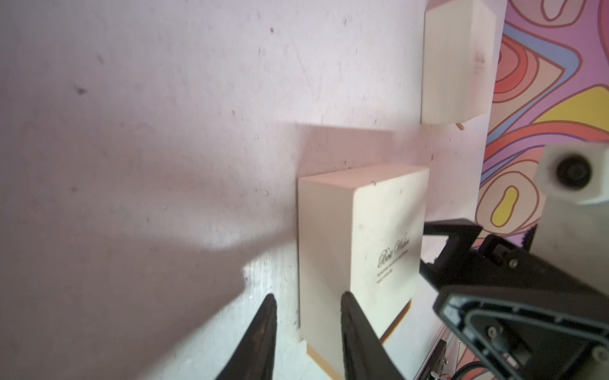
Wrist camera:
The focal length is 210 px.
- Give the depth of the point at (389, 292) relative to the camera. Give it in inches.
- Maybe 5.1 in.
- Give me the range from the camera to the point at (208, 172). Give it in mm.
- Roughly 83 mm from the viewpoint.
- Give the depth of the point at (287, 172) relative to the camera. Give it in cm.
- Roughly 10.8 cm.
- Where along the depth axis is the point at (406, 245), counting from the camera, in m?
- 0.140 m from the camera.
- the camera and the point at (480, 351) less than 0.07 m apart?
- no
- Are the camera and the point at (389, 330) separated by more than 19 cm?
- no
